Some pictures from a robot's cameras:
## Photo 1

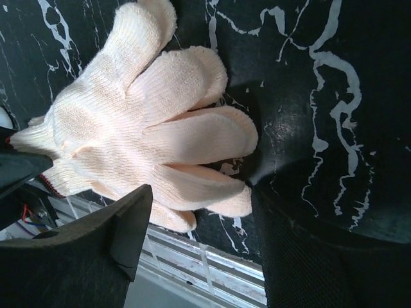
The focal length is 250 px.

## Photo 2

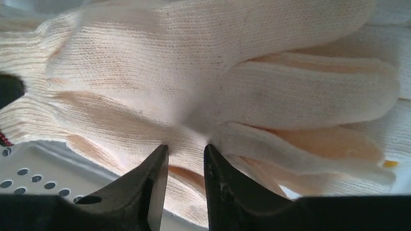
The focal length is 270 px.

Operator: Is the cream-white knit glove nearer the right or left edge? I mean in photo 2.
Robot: Left
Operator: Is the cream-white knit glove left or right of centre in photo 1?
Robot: Left
